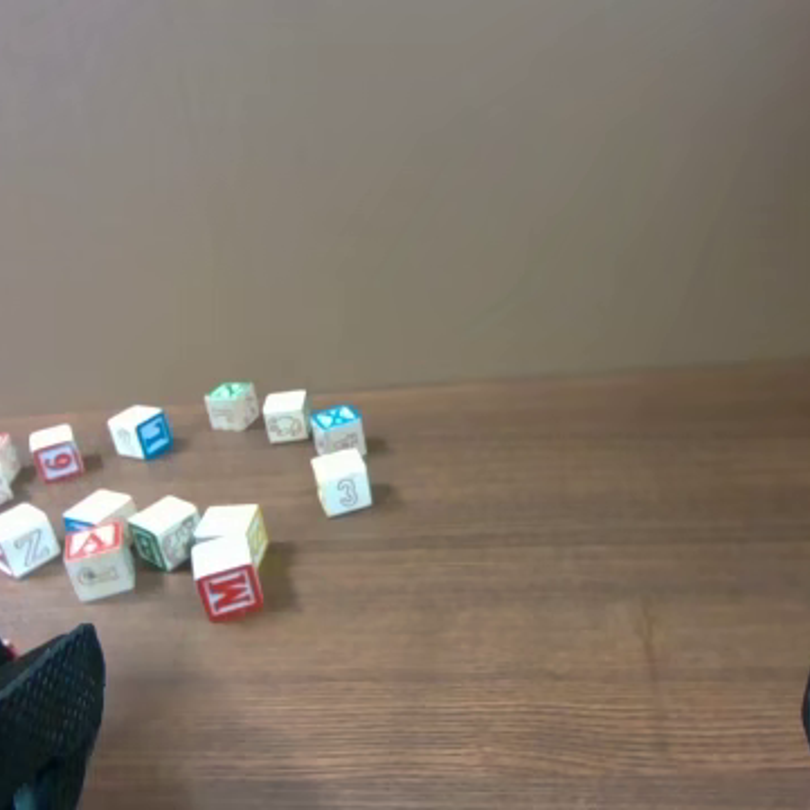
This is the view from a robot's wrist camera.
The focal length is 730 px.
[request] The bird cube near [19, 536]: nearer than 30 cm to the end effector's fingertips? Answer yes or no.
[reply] No.
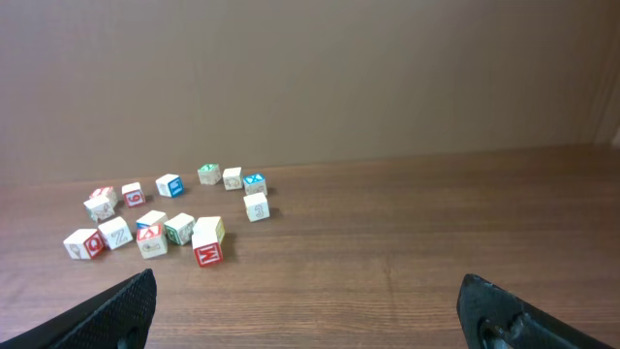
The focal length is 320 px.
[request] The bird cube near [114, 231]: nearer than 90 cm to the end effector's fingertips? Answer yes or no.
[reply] Yes.
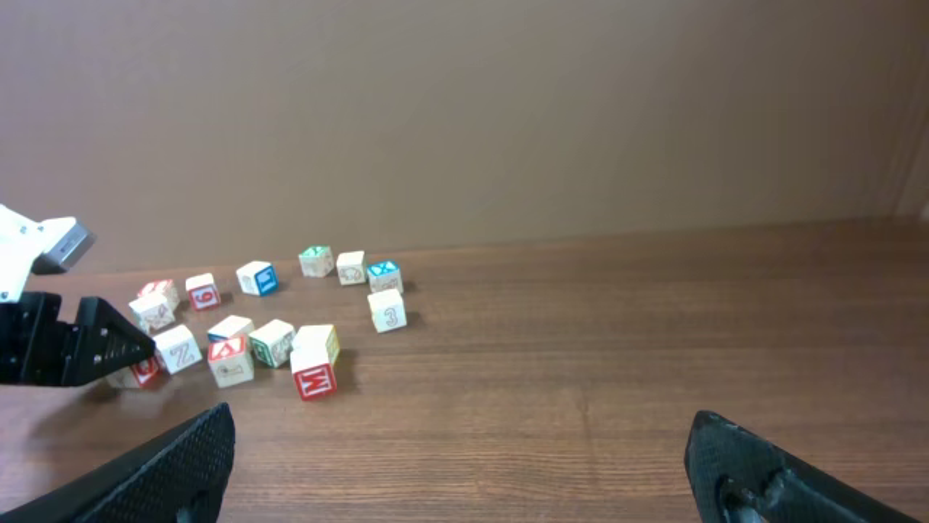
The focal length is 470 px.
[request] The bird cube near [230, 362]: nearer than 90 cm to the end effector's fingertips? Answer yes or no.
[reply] Yes.
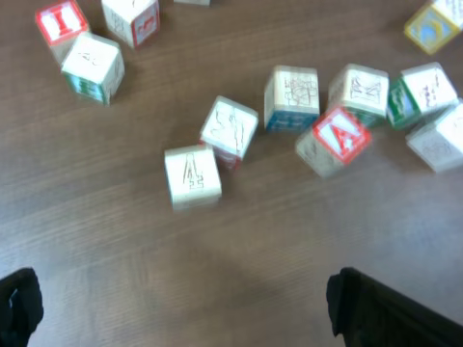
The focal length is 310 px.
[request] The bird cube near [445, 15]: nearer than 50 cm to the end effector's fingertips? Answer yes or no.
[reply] Yes.
